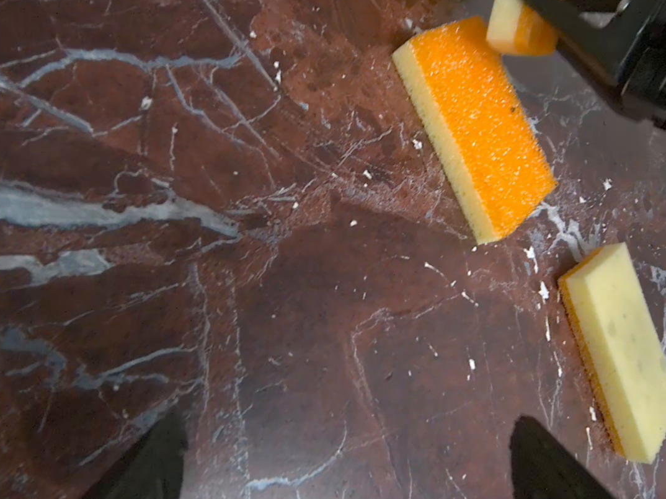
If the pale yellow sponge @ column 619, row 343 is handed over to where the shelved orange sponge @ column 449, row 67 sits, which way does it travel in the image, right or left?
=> left
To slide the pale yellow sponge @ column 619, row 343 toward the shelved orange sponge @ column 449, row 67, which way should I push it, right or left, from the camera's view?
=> left
